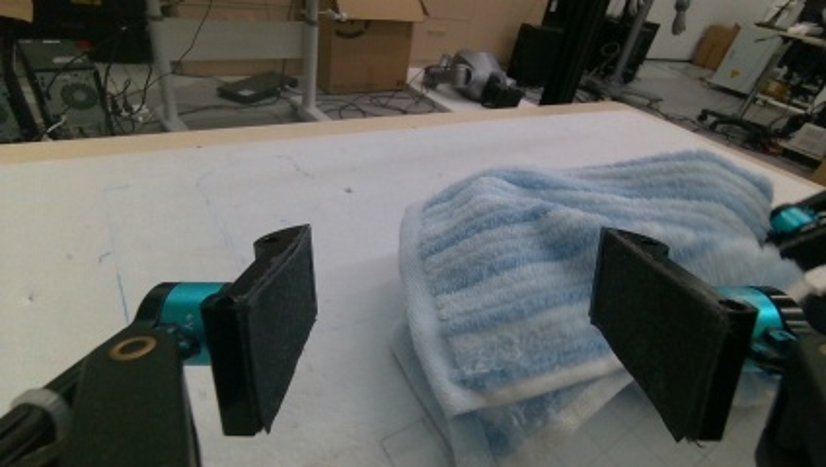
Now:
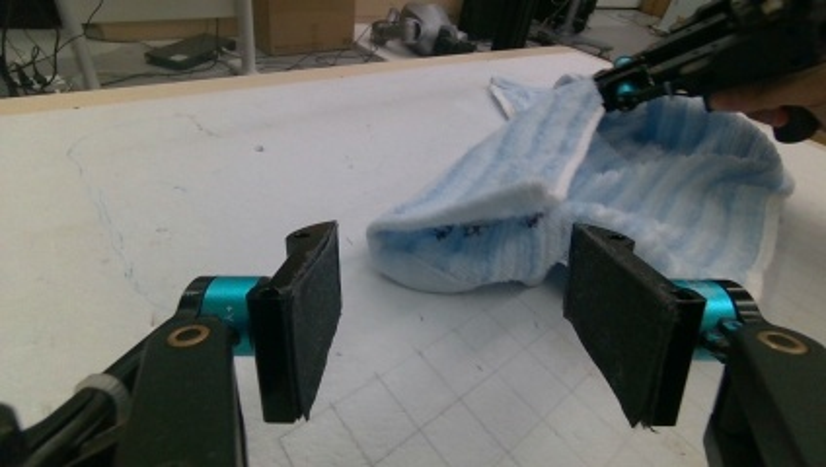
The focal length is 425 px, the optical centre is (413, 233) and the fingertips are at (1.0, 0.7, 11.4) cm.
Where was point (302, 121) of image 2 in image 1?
[382, 167]
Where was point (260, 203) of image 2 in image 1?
[351, 238]
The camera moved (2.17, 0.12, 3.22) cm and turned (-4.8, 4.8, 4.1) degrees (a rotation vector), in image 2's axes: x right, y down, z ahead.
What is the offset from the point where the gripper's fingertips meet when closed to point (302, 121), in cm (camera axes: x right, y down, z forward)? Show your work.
Same point in image 1: (382, 167)
Lens distortion: small
With the camera's turn undone = (382, 167) rotated by (4.8, -4.8, -4.1) degrees = (339, 133)
Parallax in x = 339 - 302 = 37 px
Pixels from centre = 339 - 413 = -74 px
Depth = (focal length · move right - pixels from centre · move ahead) / parallax = (425 · 2.17 - (-74) · 3.22) / 37 = (922.25 - (-238.28)) / 37 = 1160.53 / 37 = 31.4 cm
Right of the camera = (x - centre x) · depth / focal length = (302 - 413) · 31.4 / 425 = -8.2 cm
Down from the camera = (y - centre y) · depth / focal length = (121 - 233) · 31.4 / 425 = -8.3 cm
Offset = (right, down, depth) - fingertips = (-8.2, -8.3, 31.4) - (1.0, 0.7, 11.4) = (-9.2, -9.0, 20.0) cm
Is that point where the fingertips would close? no
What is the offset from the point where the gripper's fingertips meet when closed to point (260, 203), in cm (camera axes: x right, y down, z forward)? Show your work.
Same point in image 1: (351, 238)
Lens distortion: small
With the camera's turn undone = (351, 238) rotated by (4.8, -4.8, -4.1) degrees = (313, 208)
Parallax in x = 313 - 260 = 53 px
Pixels from centre = 313 - 413 = -100 px
Depth = (focal length · move right - pixels from centre · move ahead) / parallax = (425 · 2.17 - (-100) · 3.22) / 53 = (922.25 - (-322)) / 53 = 1244.25 / 53 = 23.5 cm
Right of the camera = (x - centre x) · depth / focal length = (260 - 413) · 23.5 / 425 = -8.5 cm
Down from the camera = (y - centre y) · depth / focal length = (203 - 233) · 23.5 / 425 = -1.7 cm
Offset = (right, down, depth) - fingertips = (-8.5, -1.7, 23.5) - (1.0, 0.7, 11.4) = (-9.5, -2.4, 12.1) cm
Is that point where the fingertips would close? no
